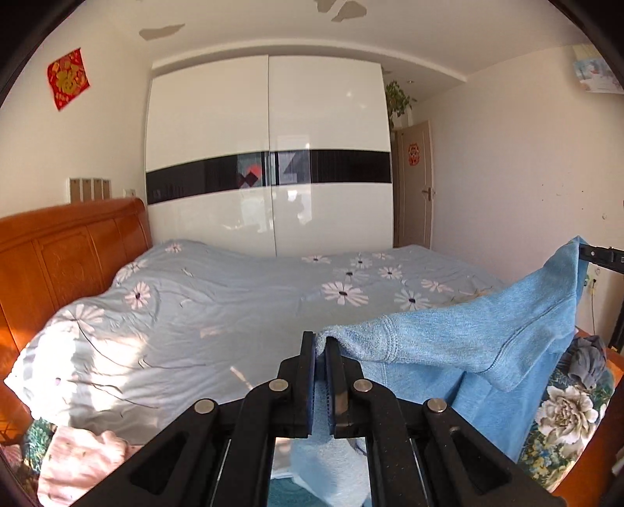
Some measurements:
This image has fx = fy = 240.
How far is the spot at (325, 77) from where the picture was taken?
about 151 cm
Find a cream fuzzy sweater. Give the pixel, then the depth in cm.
I can't tell, because I don't see any cream fuzzy sweater.
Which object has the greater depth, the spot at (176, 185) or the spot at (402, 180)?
the spot at (402, 180)
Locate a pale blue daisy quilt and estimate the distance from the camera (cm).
(242, 312), 93 cm
